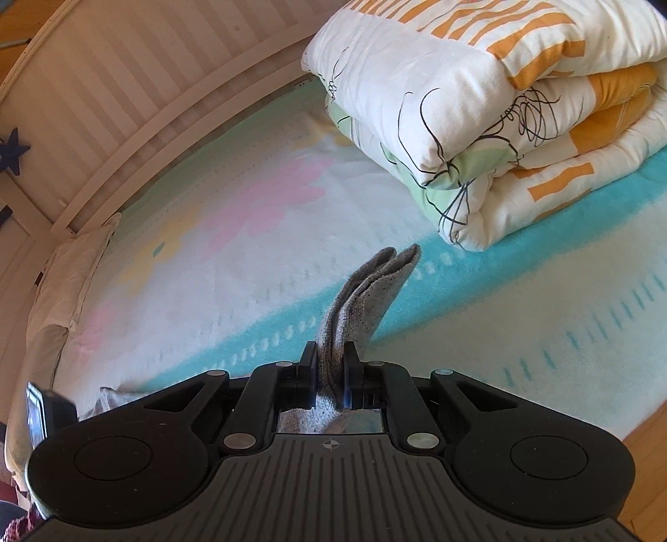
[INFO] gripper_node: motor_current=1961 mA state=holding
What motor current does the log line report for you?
1961 mA

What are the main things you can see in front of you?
Folded bedding, a patterned sheet, a white headboard, grey cloth

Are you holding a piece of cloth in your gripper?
Yes, a grey cloth is between your gripper's jaws.

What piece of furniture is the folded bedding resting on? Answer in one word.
Bed

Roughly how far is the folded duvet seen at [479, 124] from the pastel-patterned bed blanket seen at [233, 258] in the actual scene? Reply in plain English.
Straight line: 42.1 cm.

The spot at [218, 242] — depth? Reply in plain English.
It's 56.8 cm away.

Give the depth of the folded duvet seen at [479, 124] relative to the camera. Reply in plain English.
Estimated at 16.8 cm.

